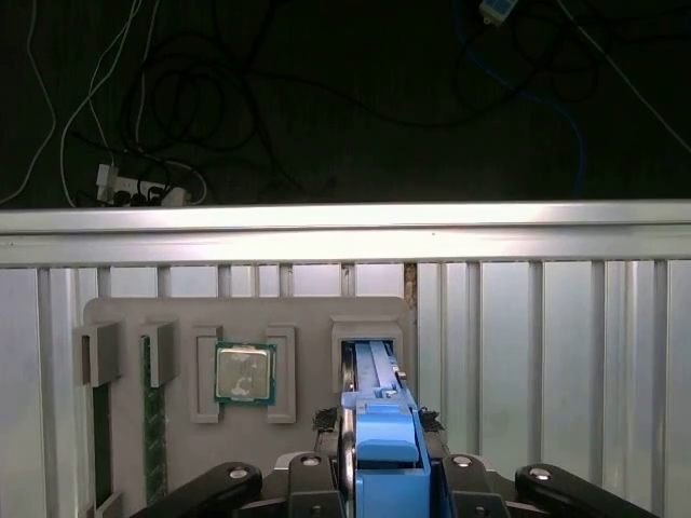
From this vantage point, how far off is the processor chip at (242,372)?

25.4cm

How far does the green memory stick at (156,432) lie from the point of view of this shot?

25.6cm

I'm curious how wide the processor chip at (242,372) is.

3.6cm

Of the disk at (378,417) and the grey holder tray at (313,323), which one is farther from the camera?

the grey holder tray

